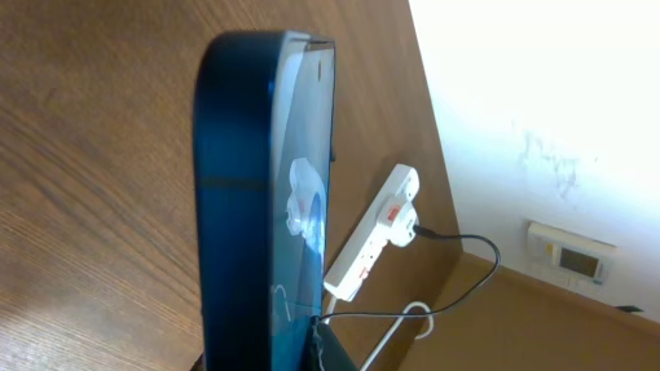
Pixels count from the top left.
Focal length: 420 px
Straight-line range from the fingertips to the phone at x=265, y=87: 6.6 cm.
